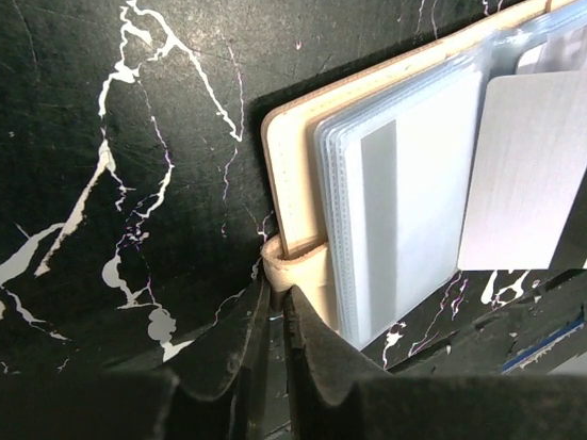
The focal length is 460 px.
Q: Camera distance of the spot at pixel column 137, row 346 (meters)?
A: Roughly 0.135 meters.
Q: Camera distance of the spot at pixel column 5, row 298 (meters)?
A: Roughly 0.105 meters.
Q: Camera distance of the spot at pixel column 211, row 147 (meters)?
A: Roughly 0.113 meters.
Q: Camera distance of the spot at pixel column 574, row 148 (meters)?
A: Roughly 0.148 meters.
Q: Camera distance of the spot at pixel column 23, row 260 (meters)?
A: Roughly 0.103 meters.
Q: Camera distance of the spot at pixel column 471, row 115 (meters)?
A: Roughly 0.141 meters.
